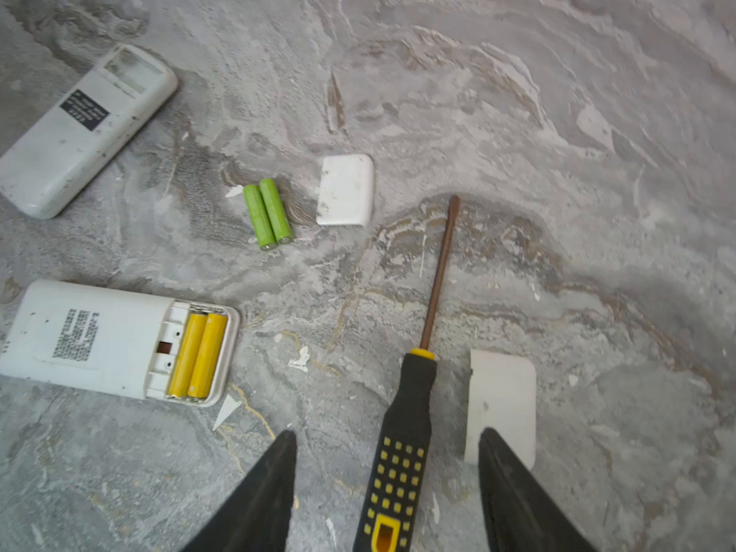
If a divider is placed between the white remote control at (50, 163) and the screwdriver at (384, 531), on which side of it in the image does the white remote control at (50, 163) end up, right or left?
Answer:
Left
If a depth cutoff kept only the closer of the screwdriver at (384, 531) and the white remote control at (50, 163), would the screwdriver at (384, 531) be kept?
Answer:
Yes
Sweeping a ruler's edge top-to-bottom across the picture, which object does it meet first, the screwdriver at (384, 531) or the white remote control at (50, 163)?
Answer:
The white remote control
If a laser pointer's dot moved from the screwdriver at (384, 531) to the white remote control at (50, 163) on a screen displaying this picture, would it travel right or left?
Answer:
Left
